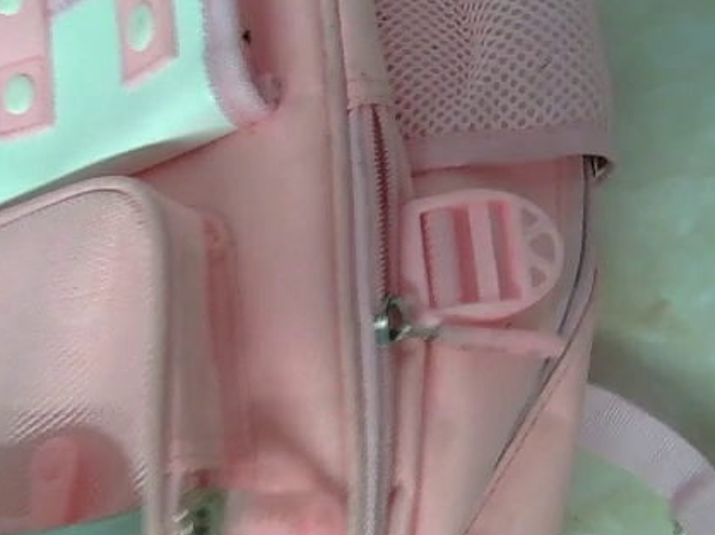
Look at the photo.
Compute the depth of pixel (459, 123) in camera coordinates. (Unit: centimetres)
I'd estimate 17.2 centimetres.
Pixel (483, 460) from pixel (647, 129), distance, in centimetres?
approx 15.8 centimetres
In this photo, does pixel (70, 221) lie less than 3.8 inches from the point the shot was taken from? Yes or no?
no
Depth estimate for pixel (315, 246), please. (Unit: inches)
Somewhere near 6.4 inches.
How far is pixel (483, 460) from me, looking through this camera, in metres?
Looks like 0.164 metres.
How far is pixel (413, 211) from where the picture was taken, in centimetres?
Depth: 16.0 centimetres.
